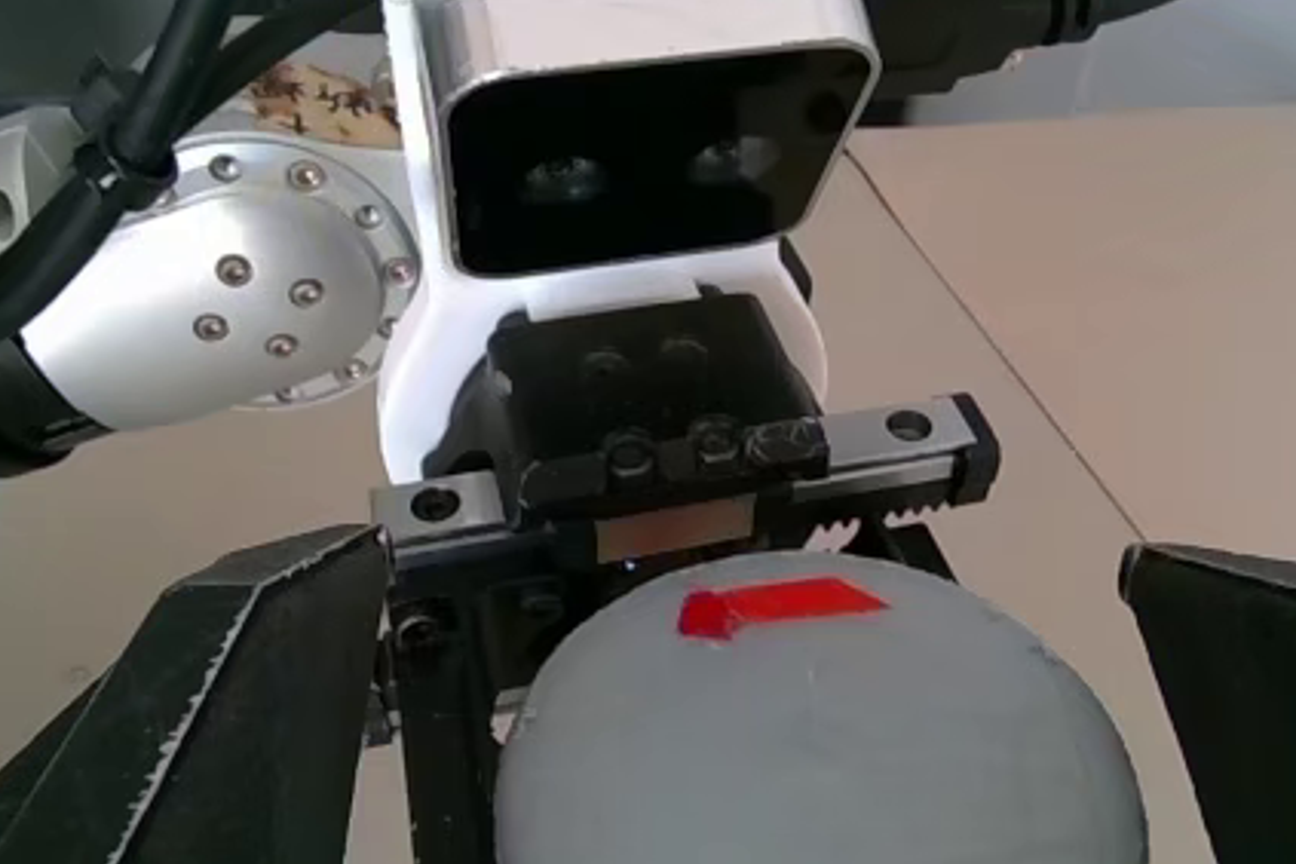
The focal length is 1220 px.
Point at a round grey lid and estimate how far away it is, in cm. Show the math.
Pixel: (822, 856)
Edges: (501, 851), (1144, 841)
Span in pixels = sqrt((1144 - 501)^2 + (851 - 841)^2) = 643 px
Actual span: about 4.5 cm
Distance = focal length * actual span / span in pixels = 1220 * 4.5 / 643 = 8.5 cm
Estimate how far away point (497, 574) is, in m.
0.133
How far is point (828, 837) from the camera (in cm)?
8.1
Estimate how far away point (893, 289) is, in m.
0.557
